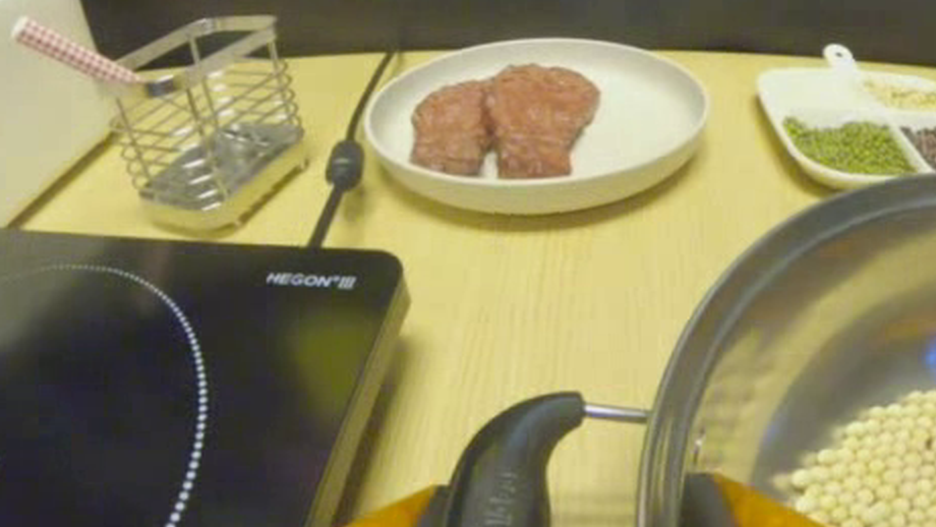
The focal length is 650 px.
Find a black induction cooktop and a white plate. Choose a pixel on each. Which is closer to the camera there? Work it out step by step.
Black induction cooktop: pixel (76, 442), depth ≈ 15.5 cm
White plate: pixel (646, 131), depth ≈ 41.3 cm
Compare the depths: 15.5 < 41.3
Closer: black induction cooktop
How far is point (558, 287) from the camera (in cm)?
30.1
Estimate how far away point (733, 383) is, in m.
0.182
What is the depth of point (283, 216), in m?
0.358
